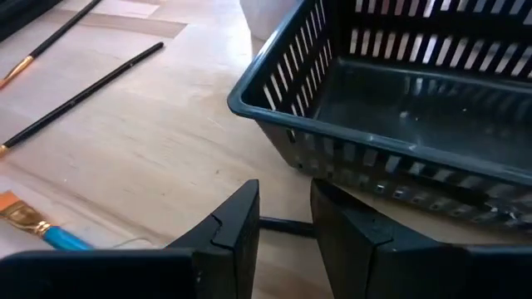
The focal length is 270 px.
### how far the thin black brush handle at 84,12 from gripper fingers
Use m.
0.340 m

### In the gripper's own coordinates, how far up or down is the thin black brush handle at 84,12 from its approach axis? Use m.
0.096 m up

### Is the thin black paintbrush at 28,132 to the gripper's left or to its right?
left

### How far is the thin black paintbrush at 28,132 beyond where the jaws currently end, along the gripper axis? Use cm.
9.1 cm

